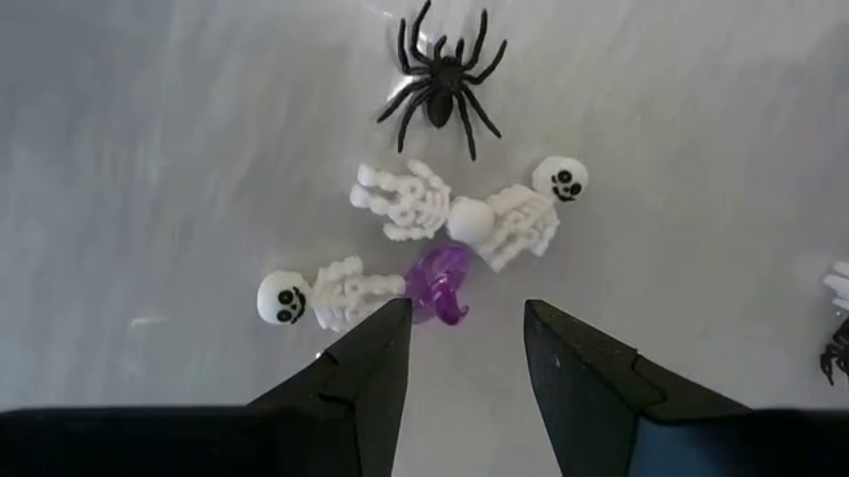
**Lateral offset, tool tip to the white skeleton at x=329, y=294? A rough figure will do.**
3 cm to the left, more or less.

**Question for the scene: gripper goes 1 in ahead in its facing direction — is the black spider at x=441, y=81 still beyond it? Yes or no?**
No

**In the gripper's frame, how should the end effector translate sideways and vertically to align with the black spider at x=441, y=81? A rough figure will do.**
Shift 1 cm to the left and 6 cm up.

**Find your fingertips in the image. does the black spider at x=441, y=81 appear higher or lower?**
The black spider at x=441, y=81 is higher in the image.

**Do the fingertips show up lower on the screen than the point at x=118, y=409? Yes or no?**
No.

